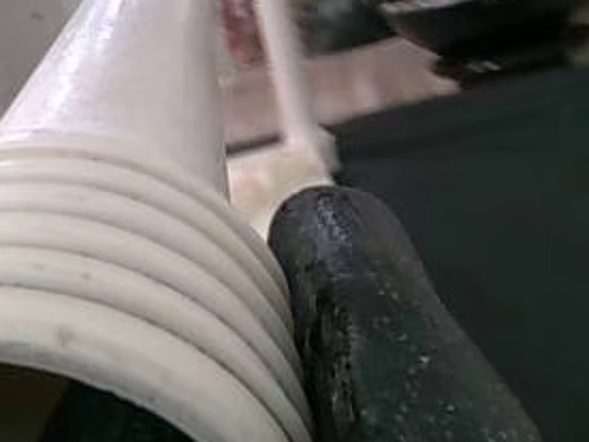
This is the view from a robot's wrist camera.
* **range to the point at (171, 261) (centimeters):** 6.5
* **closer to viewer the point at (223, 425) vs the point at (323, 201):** point at (223, 425)
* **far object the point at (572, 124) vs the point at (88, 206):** point at (572, 124)
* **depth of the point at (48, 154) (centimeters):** 7.0
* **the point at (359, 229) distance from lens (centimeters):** 8.6
